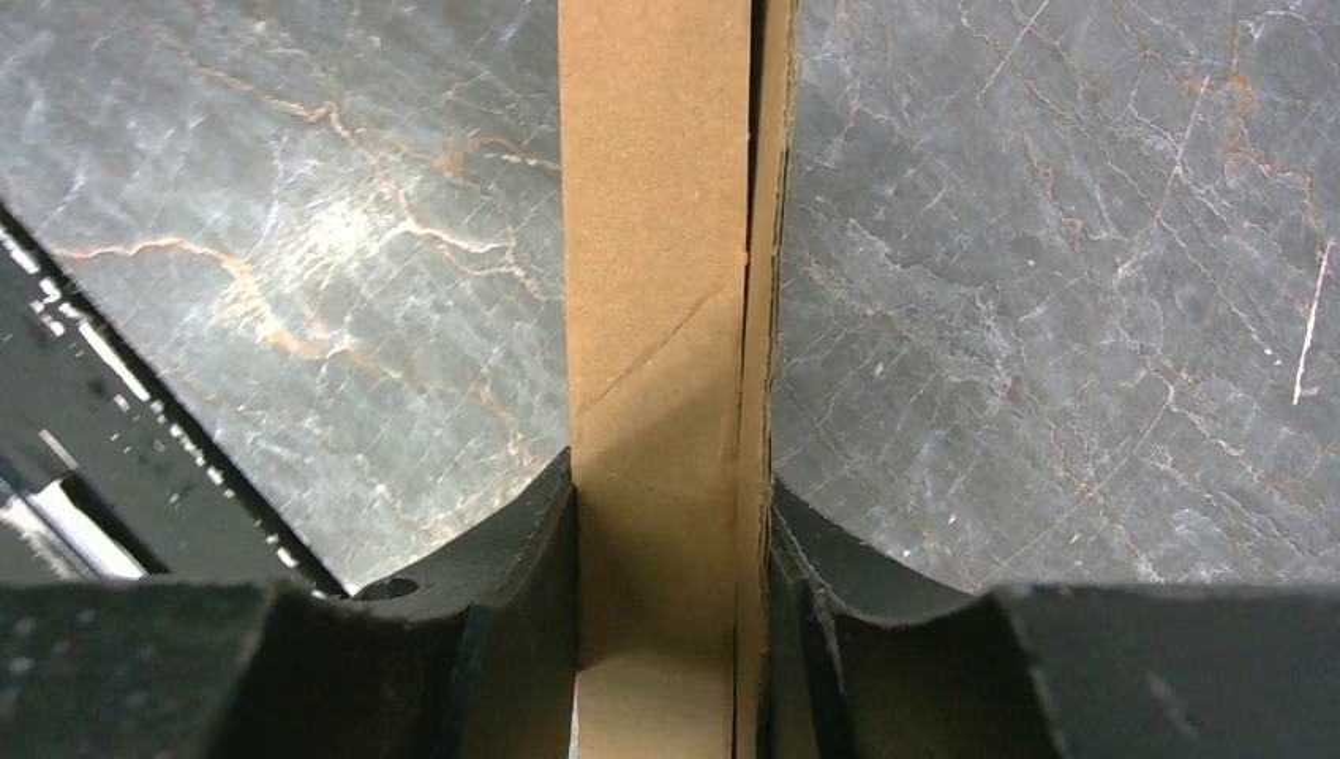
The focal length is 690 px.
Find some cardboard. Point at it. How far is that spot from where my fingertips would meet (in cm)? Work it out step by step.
Where the fingertips would meet: pixel (659, 458), depth ≈ 15.0 cm
Cardboard: pixel (653, 56), depth ≈ 10.3 cm
Ahead = object depth - fingertip depth = 10.3 - 15.0 = -4.7 cm
Right of the fingertips ≈ 0.0 cm
Down from the fingertips ≈ -6.6 cm
Total distance = √(ahead² + right² + down²) = √((-4.7)² + 0.0² + (-6.6)²) = 8.1 cm
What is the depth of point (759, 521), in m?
0.107
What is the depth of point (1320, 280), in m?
0.282
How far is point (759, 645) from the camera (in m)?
0.109
